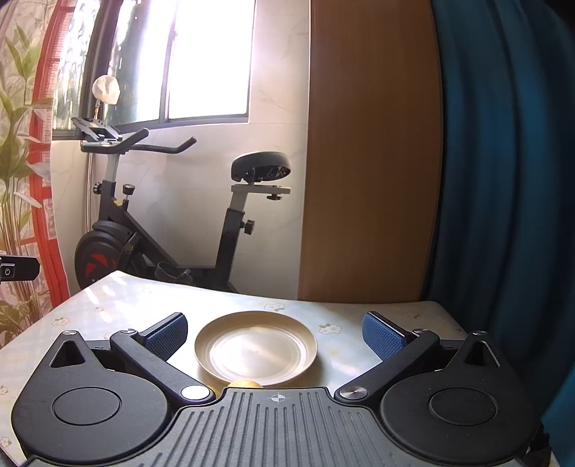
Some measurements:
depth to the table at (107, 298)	56 cm.
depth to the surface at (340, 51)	46 cm.
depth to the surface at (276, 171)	87 cm.
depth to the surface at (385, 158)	53 cm.
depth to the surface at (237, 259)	130 cm.
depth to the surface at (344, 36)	45 cm.
